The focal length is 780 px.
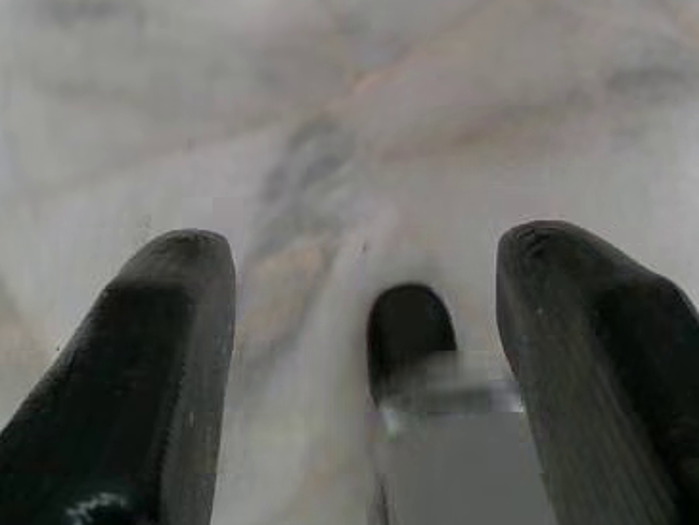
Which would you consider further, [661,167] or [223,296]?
[661,167]

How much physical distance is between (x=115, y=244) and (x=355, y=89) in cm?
25.2

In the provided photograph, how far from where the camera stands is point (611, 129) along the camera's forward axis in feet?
2.218

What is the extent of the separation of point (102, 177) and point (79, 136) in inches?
1.83

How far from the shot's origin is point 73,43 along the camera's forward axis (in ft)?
2.348

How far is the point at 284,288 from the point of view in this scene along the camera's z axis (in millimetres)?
665

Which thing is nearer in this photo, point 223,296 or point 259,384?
point 223,296

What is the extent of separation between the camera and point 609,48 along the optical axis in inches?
27.12

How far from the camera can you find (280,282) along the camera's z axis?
66.6cm

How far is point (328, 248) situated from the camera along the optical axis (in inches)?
26.27

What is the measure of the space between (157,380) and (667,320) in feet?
0.146

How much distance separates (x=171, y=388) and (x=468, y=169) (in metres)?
0.625

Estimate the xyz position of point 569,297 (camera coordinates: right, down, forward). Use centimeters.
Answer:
(2.2, 0.3, 8.0)

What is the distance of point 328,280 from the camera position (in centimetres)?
66.4

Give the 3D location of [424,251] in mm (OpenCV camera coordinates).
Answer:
(62, -10, 663)

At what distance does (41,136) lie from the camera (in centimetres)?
70.2

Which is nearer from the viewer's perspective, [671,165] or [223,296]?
[223,296]

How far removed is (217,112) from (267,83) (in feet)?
0.170

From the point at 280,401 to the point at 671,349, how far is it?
23.73 inches

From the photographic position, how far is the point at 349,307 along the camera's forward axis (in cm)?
66.0

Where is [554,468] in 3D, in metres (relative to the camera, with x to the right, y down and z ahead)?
(0.023, 0.023, 0.091)
